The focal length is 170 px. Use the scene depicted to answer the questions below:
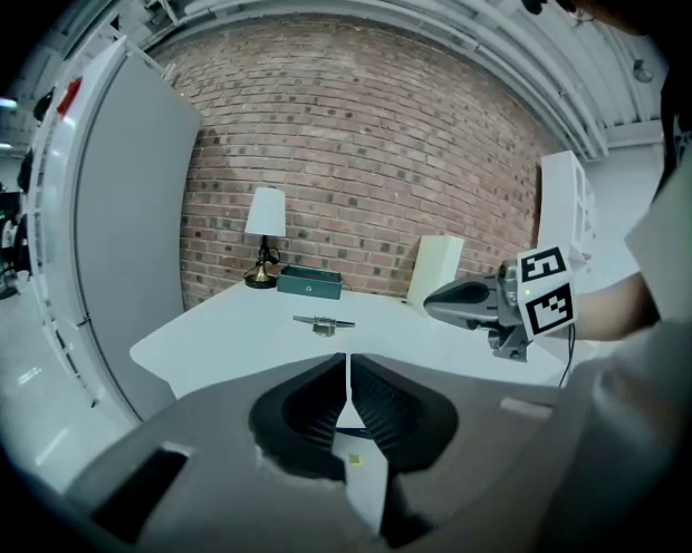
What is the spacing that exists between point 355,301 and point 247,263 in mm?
530

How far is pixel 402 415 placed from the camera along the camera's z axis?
61 millimetres

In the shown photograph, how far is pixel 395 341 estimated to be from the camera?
44.4 centimetres

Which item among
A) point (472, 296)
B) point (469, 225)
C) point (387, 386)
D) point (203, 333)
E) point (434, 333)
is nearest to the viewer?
point (387, 386)

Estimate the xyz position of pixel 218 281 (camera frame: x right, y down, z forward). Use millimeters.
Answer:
(-643, 27, 733)

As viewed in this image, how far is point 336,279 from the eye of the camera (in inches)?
27.37

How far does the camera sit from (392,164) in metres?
0.675

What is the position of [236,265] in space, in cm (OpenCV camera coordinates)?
(-52.5, -4.9, 72.4)

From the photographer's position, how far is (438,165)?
2.256 feet

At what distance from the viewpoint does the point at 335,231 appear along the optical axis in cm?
72.9

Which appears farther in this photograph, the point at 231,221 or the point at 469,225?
the point at 469,225

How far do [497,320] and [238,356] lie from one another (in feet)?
1.383

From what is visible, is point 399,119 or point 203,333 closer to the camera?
point 203,333

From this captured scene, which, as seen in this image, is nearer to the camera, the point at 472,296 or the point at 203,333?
the point at 472,296

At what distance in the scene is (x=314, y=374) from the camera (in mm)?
78

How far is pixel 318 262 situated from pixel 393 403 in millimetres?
715

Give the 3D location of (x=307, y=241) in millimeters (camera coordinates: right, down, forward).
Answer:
(-171, -156, 728)

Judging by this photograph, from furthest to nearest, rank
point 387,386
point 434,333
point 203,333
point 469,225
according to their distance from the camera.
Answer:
point 469,225 > point 434,333 > point 203,333 > point 387,386

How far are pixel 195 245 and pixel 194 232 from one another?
0.067m

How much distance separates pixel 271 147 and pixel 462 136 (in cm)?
100.0

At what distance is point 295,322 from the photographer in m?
0.448

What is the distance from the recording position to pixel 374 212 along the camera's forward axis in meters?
0.722

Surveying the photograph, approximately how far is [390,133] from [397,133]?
0.133 ft
